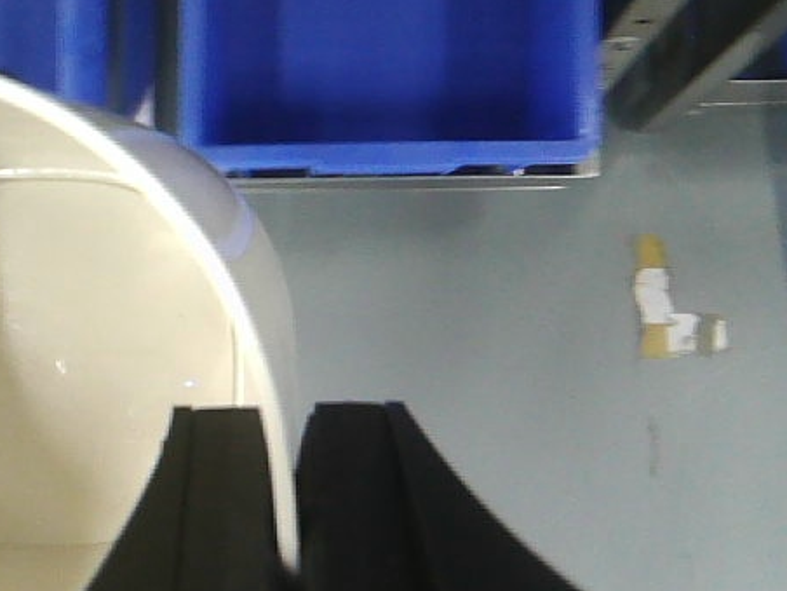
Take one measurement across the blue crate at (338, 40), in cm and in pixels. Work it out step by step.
True size ≈ 35.9 cm
Opposite edges: (180, 44), (597, 35)
Apparent size = √((597 - 180)² + (44 - 35)²) = 417 px
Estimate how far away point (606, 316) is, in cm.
112.0
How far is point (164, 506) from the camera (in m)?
0.087
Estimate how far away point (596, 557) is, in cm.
108.6
